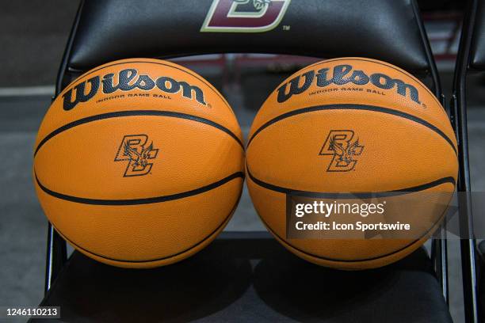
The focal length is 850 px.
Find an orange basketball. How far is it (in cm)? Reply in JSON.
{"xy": [351, 153], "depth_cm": 91.5}
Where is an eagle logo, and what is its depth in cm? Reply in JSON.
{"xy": [136, 154], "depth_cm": 93.2}
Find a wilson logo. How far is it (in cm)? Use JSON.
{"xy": [344, 79], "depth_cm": 95.6}
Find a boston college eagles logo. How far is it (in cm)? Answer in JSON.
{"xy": [341, 150], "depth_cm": 91.6}
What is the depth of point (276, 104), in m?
0.978
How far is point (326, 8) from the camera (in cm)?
116.1
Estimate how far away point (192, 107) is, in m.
0.970
